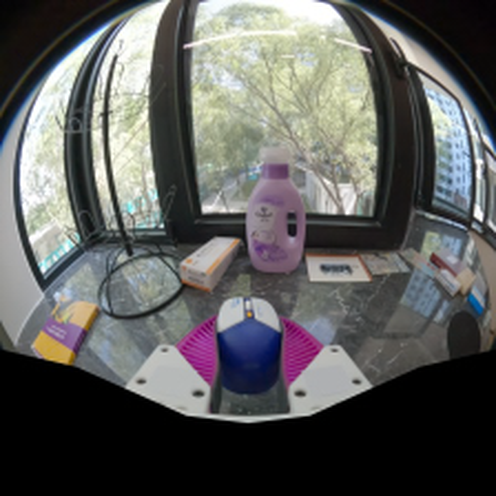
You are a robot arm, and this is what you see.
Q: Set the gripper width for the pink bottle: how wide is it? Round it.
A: around 11 centimetres
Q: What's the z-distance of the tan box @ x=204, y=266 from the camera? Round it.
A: around 39 centimetres
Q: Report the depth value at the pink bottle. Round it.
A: around 42 centimetres
